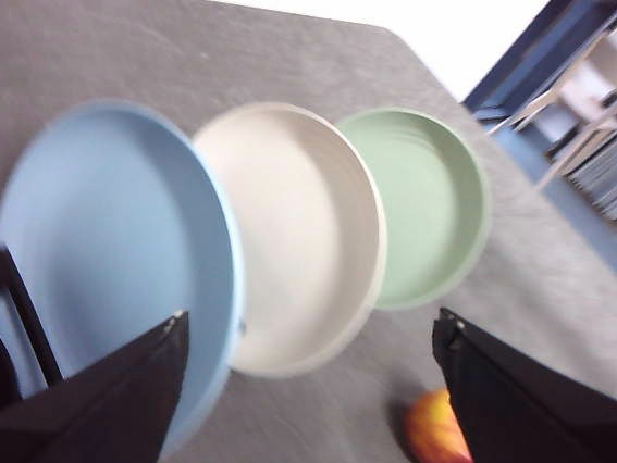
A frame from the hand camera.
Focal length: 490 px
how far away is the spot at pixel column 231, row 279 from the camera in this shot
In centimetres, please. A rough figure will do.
Roughly 26 centimetres from the viewpoint.

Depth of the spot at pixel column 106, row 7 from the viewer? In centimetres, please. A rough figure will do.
Around 62 centimetres.

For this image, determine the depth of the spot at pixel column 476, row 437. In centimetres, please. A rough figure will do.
Estimated at 11 centimetres.

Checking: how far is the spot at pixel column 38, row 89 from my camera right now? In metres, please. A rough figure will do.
I'd estimate 0.49 metres.

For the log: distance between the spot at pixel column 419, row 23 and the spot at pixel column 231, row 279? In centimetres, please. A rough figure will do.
Straight line: 98 centimetres.

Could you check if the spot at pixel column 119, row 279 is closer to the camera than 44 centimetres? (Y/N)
Y.

